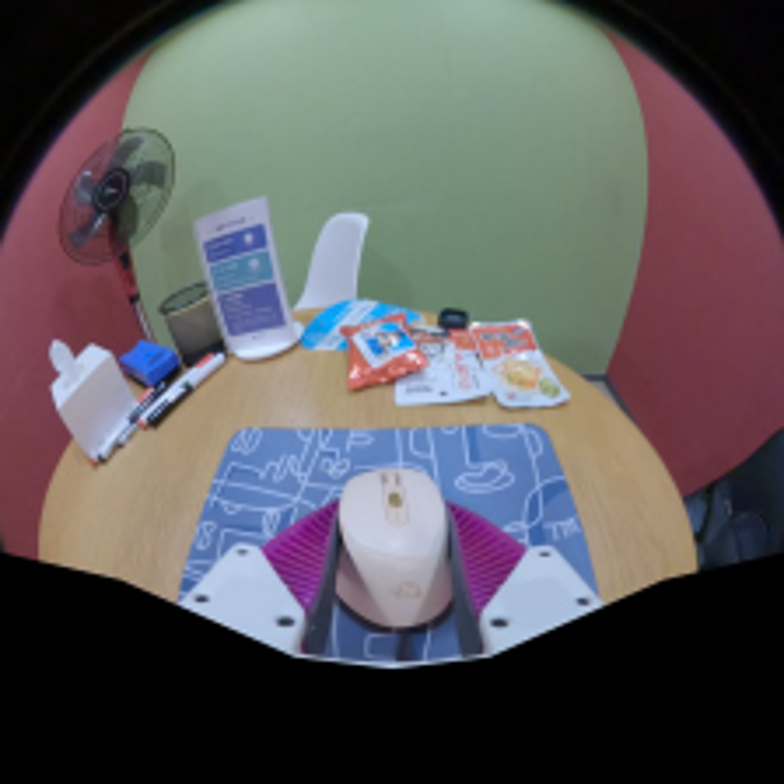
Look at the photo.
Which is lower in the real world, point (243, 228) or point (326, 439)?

Point (326, 439).

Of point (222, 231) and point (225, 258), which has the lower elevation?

Point (225, 258).

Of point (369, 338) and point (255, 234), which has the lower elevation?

Point (369, 338).

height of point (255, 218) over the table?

17.6 centimeters.

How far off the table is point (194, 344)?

2.9 centimeters.

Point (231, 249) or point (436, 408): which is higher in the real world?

Point (231, 249).

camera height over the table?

21.1 centimeters.

